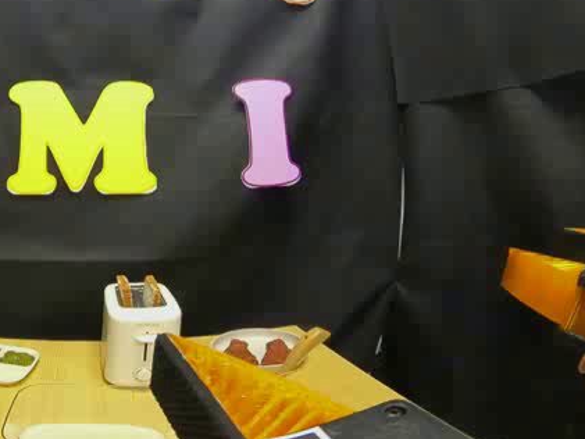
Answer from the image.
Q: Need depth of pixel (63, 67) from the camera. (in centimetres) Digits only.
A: 81.9
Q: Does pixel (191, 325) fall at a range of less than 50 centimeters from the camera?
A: No.
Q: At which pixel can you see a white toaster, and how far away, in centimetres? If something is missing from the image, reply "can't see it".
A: (136, 329), 61.6 centimeters
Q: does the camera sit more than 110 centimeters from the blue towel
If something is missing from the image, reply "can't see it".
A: can't see it
